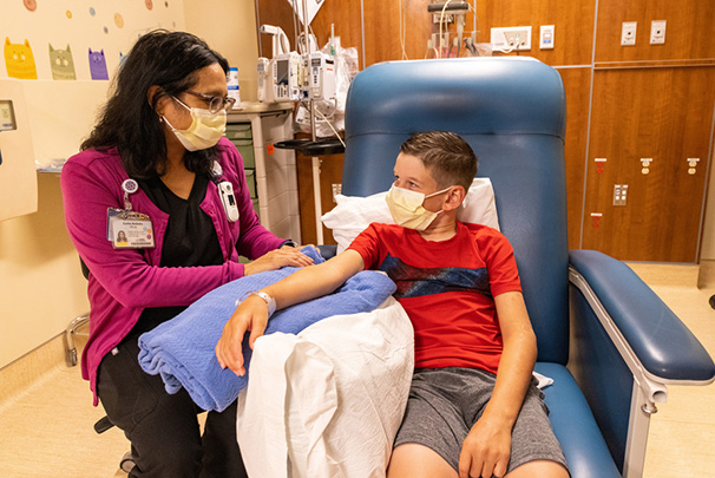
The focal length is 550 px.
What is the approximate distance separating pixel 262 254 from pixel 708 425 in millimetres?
1606

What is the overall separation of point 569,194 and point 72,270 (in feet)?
8.86

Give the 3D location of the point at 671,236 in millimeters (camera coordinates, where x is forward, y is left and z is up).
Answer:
(3197, -1817, 14)

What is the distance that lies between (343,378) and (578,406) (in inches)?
21.7

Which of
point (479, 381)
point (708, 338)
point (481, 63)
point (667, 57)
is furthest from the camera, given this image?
point (667, 57)

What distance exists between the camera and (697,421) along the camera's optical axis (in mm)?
1897

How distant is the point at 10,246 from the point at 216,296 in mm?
1466

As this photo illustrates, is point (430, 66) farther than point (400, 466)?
Yes

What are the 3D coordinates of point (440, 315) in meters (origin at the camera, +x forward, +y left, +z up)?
(1.24, -0.19, -0.17)

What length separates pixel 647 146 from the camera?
3129mm

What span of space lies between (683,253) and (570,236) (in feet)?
2.04

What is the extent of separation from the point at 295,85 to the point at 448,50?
0.94 meters

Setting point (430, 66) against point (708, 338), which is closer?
point (430, 66)

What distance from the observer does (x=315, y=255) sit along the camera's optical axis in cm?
136

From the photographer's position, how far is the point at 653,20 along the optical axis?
2.98 metres

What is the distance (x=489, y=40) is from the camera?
3.25 meters

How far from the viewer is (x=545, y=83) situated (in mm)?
1459

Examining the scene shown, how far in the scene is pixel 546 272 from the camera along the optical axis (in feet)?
4.53

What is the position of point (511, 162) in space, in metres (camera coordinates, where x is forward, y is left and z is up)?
(1.45, -0.40, 0.20)

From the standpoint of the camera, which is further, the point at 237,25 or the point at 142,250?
the point at 237,25

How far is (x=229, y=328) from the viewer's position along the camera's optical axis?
0.94 meters

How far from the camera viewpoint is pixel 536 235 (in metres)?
1.40

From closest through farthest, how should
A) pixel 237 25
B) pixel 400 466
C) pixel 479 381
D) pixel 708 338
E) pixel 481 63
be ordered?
pixel 400 466 < pixel 479 381 < pixel 481 63 < pixel 708 338 < pixel 237 25
